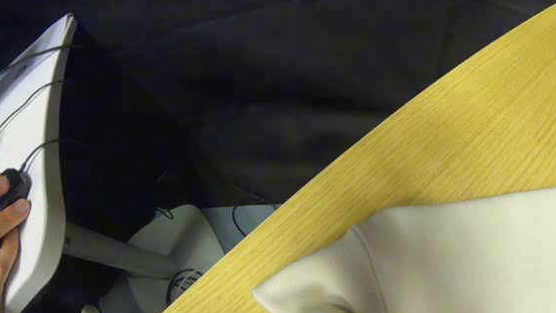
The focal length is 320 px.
Does the gap between the lens and the table seen at (495, 131) exceed 77 millimeters?
Yes.
I want to know how far point (181, 165) is from the camera.
979 millimeters from the camera.
Point (428, 156) is how far from the camera?
Roughly 169 millimeters from the viewpoint.
Between point (408, 169) and point (168, 142), what's closest to the camera?
Point (408, 169) is nearer the lens.
Of point (546, 273) and point (512, 9), is the latter farther from the camera?
Yes.
